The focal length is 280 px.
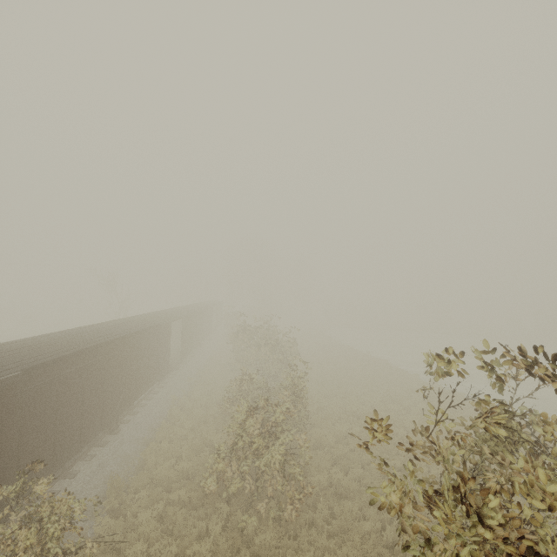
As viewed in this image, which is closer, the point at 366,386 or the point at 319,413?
the point at 319,413

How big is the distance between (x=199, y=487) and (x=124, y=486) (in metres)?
2.85

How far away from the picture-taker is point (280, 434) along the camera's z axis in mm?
10062

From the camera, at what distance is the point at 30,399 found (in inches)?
304

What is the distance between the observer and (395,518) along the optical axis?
9.27 meters

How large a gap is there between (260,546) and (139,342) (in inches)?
410

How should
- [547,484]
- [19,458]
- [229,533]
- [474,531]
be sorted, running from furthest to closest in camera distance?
1. [229,533]
2. [19,458]
3. [547,484]
4. [474,531]

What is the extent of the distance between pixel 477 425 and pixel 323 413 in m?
15.3

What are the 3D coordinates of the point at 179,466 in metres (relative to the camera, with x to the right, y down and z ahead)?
(-3.97, 7.53, 11.18)

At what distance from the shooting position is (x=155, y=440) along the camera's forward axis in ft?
44.4

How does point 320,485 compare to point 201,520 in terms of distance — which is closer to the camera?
point 201,520

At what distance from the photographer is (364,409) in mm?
17516

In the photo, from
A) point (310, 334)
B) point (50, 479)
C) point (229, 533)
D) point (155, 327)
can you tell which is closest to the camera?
point (50, 479)

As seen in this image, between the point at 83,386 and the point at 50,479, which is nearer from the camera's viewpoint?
the point at 50,479

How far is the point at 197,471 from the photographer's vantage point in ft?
37.7

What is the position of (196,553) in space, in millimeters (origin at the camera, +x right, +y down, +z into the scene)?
(-2269, 7600, 7684)

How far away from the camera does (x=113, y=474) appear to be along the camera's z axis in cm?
1069
